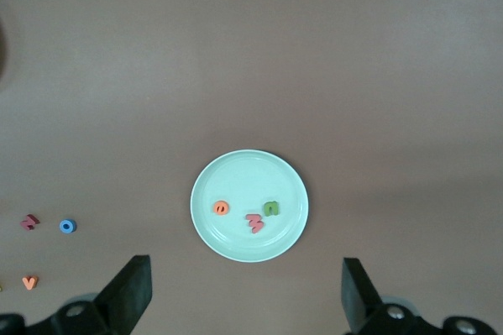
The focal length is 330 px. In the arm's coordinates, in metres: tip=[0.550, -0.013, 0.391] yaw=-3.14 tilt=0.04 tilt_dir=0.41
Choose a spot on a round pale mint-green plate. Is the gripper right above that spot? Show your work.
Round pale mint-green plate: at (247, 179)
Spot straight below the gripper: (271, 151)
Offset right in the image ≈ -0.042 m
Offset up in the image ≈ -0.048 m
Image right, in the arm's axes = (cos(yaw), sin(yaw)) = (cos(-3.14), sin(-3.14)) = (-1.000, -0.002)
Image up, in the arm's axes = (-sin(yaw), cos(yaw)) = (0.002, -1.000)
Move = offset right · image right + offset up · image up = -0.042 · (-1.000, -0.002) + (-0.048) · (0.002, -1.000) = (0.042, 0.048) m
Target = tip + move = (0.550, -0.013) + (0.042, 0.048) = (0.592, 0.035) m
Distance to move = √(0.042² + 0.048²) = 0.064 m
Lined up (within 0.02 m)? 0.064 ≥ 0.02, so no
